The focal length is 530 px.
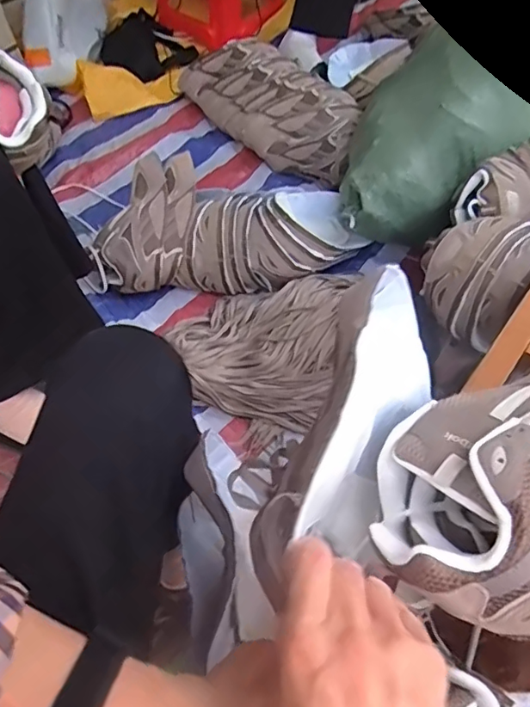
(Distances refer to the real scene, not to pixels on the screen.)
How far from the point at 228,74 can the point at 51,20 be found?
0.505 meters

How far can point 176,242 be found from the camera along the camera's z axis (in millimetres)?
955

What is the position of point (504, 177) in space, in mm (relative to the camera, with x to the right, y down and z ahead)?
(351, -258, 775)

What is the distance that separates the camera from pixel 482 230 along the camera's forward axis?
0.716m

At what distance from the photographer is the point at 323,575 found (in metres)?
0.251

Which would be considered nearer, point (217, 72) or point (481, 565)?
point (481, 565)

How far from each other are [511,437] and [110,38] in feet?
5.529

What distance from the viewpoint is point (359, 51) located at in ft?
4.575

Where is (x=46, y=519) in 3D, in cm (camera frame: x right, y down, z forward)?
(-15.0, 11.4, 36.1)

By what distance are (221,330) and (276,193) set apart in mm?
300

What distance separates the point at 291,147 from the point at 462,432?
38.61 inches

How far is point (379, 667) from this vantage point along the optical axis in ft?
0.732

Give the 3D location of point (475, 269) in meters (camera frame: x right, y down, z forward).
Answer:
(0.275, -0.110, 0.691)

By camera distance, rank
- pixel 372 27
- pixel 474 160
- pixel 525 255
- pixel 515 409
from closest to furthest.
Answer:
pixel 515 409
pixel 525 255
pixel 474 160
pixel 372 27

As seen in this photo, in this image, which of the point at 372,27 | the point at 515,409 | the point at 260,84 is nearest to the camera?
the point at 515,409

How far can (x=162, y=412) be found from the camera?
0.394 meters

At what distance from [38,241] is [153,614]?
1.767ft

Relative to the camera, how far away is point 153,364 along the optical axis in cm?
38.5

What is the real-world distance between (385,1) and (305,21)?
498mm

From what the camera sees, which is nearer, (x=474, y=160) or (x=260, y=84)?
(x=474, y=160)

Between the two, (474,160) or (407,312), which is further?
(474,160)

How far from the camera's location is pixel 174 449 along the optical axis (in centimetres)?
40.6

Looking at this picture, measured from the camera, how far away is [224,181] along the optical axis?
1249 millimetres
